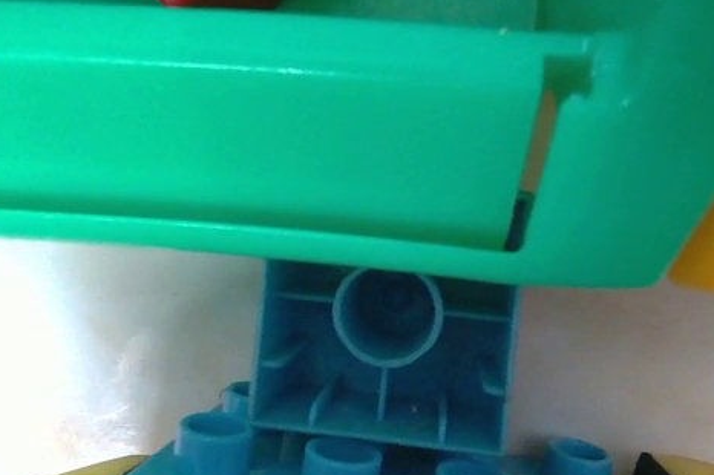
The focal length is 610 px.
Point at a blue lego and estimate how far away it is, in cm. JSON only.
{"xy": [385, 357], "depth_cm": 7.3}
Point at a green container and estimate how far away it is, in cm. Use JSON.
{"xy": [368, 124], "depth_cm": 5.1}
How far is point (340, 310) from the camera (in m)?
0.073
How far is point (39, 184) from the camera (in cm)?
6.0
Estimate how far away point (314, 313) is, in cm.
8.2
